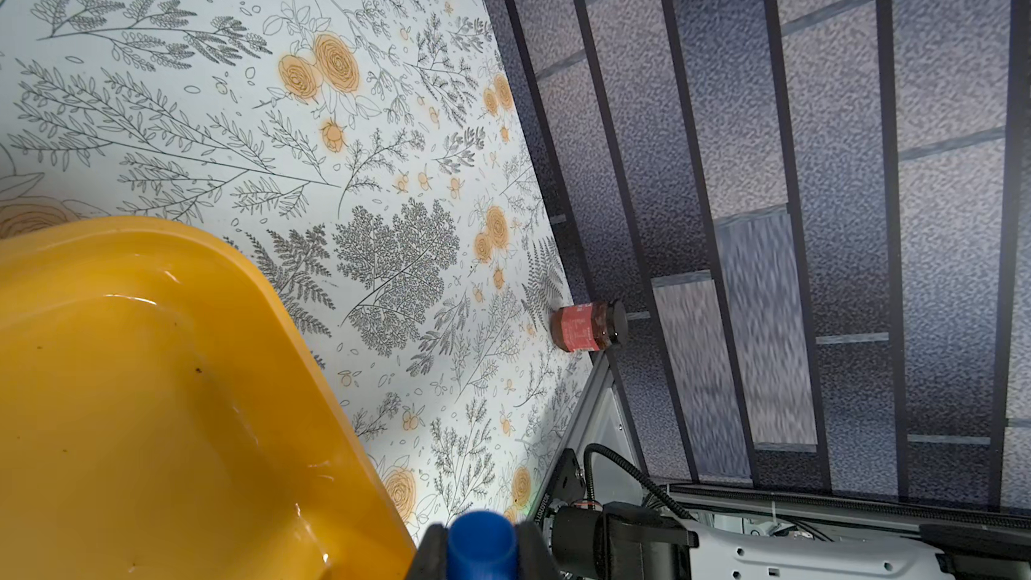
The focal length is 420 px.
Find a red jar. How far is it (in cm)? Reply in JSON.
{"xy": [586, 326], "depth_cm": 50.4}
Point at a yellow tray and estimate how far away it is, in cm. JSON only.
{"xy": [135, 505], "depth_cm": 18.3}
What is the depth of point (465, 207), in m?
0.421
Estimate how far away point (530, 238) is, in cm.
52.8
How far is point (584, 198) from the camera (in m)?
0.605
